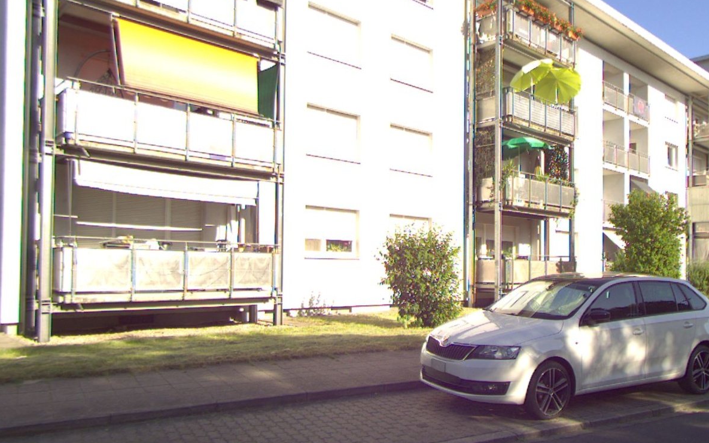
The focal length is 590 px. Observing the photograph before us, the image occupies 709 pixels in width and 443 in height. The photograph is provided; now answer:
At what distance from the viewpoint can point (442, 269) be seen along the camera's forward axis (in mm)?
13251

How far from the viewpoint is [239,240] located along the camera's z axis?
1486 centimetres

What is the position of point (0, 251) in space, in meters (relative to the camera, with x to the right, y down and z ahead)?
(-6.78, 0.57, 11.79)

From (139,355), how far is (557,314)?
5.49 meters

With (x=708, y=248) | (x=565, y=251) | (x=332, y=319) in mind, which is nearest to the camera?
(x=332, y=319)

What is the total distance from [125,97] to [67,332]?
4.54 m

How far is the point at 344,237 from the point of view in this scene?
1796cm

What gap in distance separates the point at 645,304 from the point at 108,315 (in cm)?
1117

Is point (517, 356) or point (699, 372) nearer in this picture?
point (517, 356)

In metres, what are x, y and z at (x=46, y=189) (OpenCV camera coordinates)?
(-5.54, -0.53, 11.08)

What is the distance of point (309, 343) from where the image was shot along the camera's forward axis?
29.9 feet

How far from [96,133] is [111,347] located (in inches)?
166

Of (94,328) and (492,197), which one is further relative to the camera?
(492,197)

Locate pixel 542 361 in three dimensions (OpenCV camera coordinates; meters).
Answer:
(1.97, 1.40, 5.97)

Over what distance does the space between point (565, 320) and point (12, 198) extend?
10704 millimetres

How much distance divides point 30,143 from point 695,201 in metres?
34.6

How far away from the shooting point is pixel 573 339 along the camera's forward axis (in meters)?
6.13

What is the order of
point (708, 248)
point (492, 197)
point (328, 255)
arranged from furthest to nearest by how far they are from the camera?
point (708, 248) > point (492, 197) > point (328, 255)

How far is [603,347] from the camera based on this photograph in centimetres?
631

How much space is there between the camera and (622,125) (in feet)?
97.4

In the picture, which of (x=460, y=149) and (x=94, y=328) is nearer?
(x=94, y=328)

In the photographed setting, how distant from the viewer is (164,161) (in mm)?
12460

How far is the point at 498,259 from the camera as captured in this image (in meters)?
19.8
